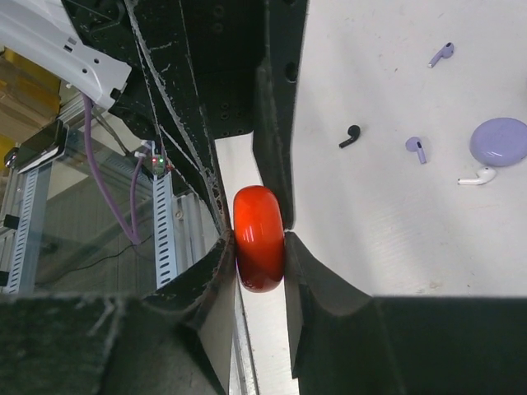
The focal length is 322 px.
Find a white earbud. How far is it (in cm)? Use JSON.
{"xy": [486, 175], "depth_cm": 30.6}
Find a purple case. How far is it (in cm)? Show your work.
Position in the image: (499, 142)
Opposite edges: (498, 117), (498, 167)
Apparent span = 167 - 117 = 50 px
Physical span: about 4.9 cm
Distance = focal length * physical span / apparent span = 322 * 4.9 / 50 = 31.6 cm
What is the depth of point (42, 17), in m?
0.339
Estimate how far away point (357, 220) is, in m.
0.356
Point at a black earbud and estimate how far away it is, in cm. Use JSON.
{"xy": [351, 136], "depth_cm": 39.0}
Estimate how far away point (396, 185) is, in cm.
35.1
